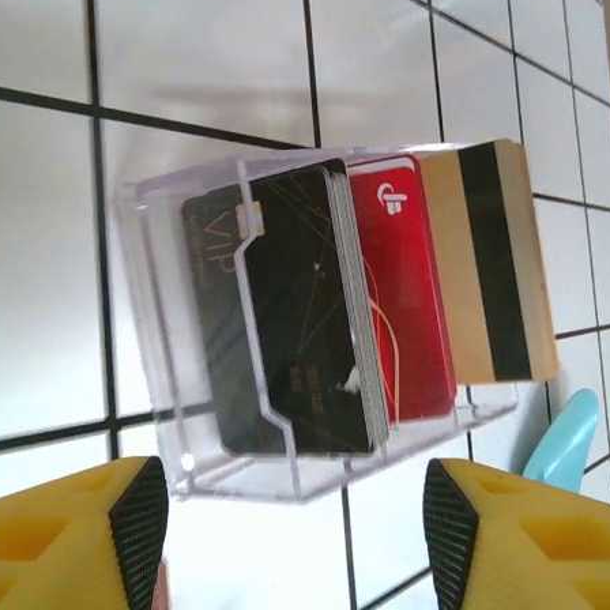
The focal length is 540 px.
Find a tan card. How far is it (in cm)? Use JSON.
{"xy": [494, 256], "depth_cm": 19.0}
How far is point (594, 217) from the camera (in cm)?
44.5
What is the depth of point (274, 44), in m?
0.226
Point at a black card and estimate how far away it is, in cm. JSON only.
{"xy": [290, 311], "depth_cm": 16.6}
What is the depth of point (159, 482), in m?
0.090
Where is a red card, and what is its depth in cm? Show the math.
Position in the image: (406, 283)
Endpoints: (383, 162), (425, 416)
Span in pixels = sqrt((425 - 383)**2 + (416 - 162)**2) = 257 px
Physical span ~ 8.7 cm
Distance from the camera = focal length * physical span / span in pixels = 540 * 8.7 / 257 = 18.3 cm
